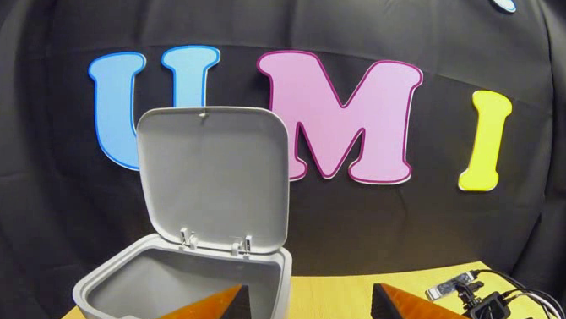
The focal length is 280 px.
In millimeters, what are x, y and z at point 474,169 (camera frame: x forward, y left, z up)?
(570, -490, -25)

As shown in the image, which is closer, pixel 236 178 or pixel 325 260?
pixel 236 178

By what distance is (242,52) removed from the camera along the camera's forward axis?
53.0cm

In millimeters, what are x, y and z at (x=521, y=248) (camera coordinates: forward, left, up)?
(618, -825, -348)

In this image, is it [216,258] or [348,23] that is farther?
[348,23]

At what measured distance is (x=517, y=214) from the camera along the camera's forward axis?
59.3 cm

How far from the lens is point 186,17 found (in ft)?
1.65

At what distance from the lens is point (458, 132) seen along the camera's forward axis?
0.55m

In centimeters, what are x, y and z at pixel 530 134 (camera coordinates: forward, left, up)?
(54.1, -71.5, 9.6)

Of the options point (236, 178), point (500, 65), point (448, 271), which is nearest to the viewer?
point (236, 178)

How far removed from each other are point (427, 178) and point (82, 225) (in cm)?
96.7

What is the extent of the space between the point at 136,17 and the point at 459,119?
82.5 centimetres

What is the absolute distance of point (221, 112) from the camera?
290 millimetres

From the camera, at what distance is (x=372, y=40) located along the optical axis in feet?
1.71

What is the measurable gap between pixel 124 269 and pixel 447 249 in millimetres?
766

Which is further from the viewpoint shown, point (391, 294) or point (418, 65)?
point (418, 65)

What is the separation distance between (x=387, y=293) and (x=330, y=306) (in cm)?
52.3

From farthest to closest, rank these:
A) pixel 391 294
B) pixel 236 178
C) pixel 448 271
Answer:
pixel 448 271 → pixel 236 178 → pixel 391 294

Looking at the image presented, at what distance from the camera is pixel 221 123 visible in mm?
293

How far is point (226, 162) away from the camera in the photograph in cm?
30.6

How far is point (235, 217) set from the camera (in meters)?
0.32

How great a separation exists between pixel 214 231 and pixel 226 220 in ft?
0.09

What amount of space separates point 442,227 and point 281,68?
0.60 m
